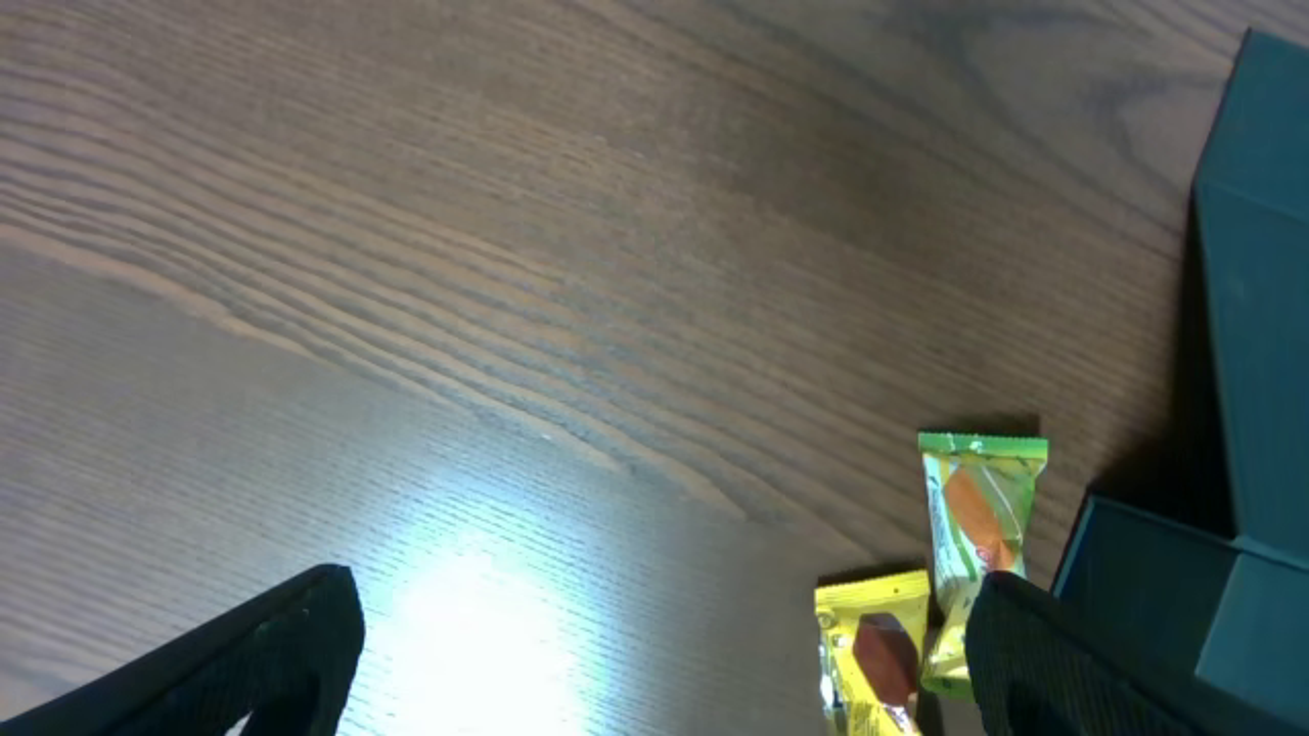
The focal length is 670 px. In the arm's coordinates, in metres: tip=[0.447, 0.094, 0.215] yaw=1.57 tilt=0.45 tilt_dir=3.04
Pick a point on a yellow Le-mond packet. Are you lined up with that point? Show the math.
Yellow Le-mond packet: at (870, 612)
Where the gripper would land: (634, 436)
Gap right in the picture ≈ 0.110 m
Gap up in the picture ≈ -0.081 m
Picture right, in the arm's axes = (cos(yaw), sin(yaw)) = (cos(1.57), sin(1.57)) = (0.001, 1.000)
Picture up, in the arm's axes = (-sin(yaw), cos(yaw)) = (-1.000, 0.001)
Move = gap right · picture right + gap up · picture up = 0.110 · (0.001, 1.000) + (-0.081) · (-1.000, 0.001) = (0.081, 0.110) m
Target = tip + move = (0.447, 0.094) + (0.081, 0.110) = (0.528, 0.204) m
Distance to move = √(0.081² + 0.110²) = 0.137 m
Lined up (within 0.02 m)? 0.137 ≥ 0.02, so no
